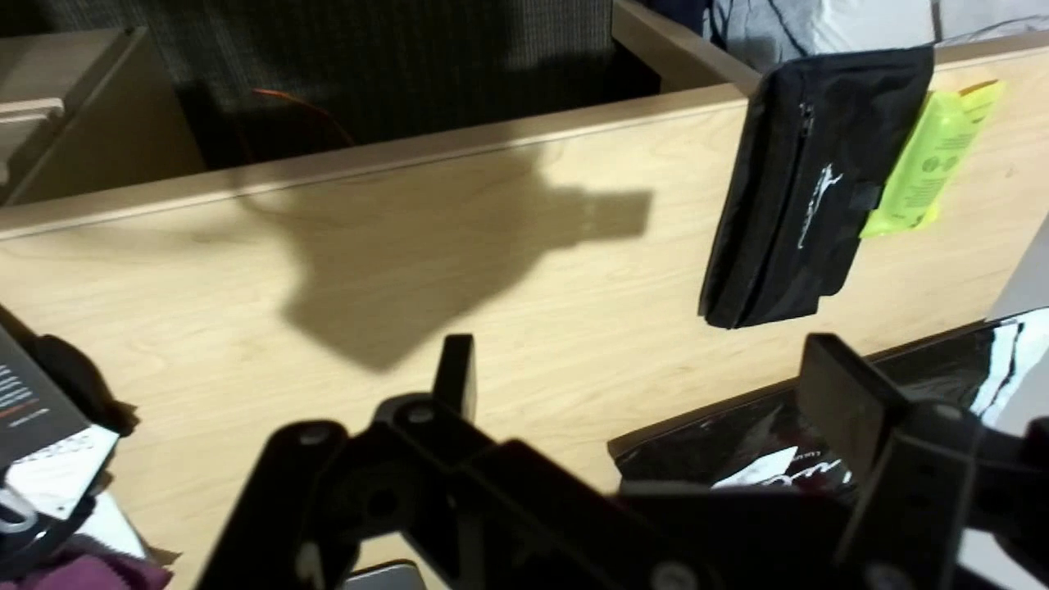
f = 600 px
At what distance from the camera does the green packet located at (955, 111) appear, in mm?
About 329 mm.
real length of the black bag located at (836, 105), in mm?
That's around 165 mm.
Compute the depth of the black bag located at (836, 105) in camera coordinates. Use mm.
313 mm.
